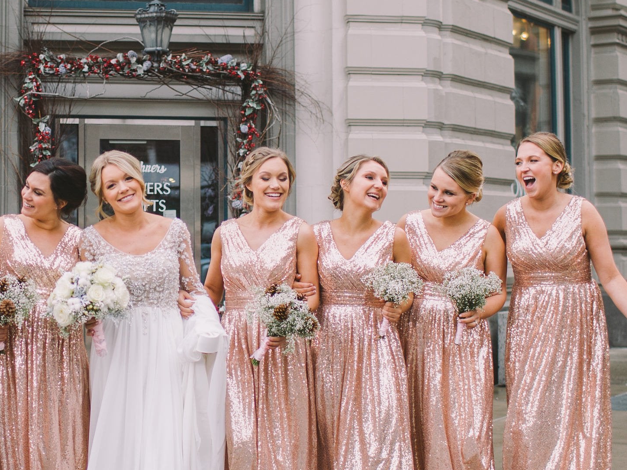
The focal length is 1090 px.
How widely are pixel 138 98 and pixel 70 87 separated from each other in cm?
69

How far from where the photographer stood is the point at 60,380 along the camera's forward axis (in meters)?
4.97

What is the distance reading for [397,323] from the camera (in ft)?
18.4

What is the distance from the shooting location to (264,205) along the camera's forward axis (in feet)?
17.1

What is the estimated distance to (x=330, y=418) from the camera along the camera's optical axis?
210 inches

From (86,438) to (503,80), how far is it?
8722 mm

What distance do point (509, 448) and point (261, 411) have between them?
1.27 metres

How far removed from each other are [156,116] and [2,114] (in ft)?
5.15

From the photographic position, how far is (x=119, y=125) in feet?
35.8

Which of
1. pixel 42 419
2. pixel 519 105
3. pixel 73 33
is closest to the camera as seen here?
pixel 42 419

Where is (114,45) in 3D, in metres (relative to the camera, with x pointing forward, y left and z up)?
(10.72, 1.97, 1.89)

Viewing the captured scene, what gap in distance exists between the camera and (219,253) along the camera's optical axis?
17.6ft

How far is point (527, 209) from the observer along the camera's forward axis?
18.7ft

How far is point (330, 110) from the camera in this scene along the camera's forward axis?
11.0 meters

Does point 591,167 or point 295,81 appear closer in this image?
point 295,81

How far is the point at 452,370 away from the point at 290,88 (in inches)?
237

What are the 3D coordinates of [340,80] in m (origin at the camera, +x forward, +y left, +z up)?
(10.99, -0.26, 1.54)

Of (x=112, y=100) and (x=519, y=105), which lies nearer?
(x=112, y=100)

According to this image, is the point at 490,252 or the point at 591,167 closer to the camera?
the point at 490,252

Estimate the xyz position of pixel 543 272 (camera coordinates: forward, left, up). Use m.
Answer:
(5.64, -1.14, -0.19)

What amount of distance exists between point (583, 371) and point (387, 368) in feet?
3.28

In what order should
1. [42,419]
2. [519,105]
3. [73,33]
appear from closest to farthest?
[42,419] → [73,33] → [519,105]

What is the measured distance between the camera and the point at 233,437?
5.16 meters
